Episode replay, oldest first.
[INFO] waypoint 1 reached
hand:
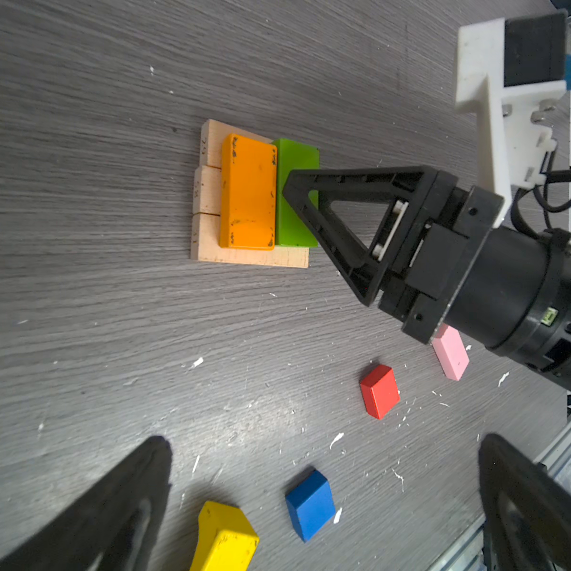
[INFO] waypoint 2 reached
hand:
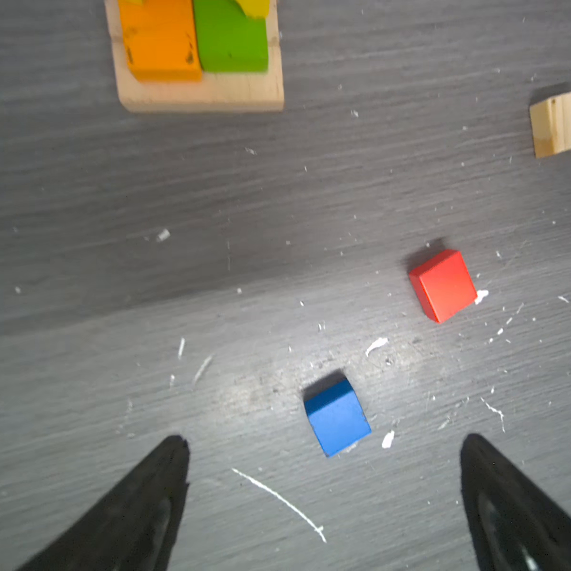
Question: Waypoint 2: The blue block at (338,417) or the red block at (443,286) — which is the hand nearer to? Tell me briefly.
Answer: The blue block is nearer.

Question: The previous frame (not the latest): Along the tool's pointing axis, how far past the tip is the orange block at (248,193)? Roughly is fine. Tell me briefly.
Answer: Estimated 118 millimeters.

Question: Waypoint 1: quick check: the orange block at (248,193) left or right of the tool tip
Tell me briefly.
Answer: The answer is left.

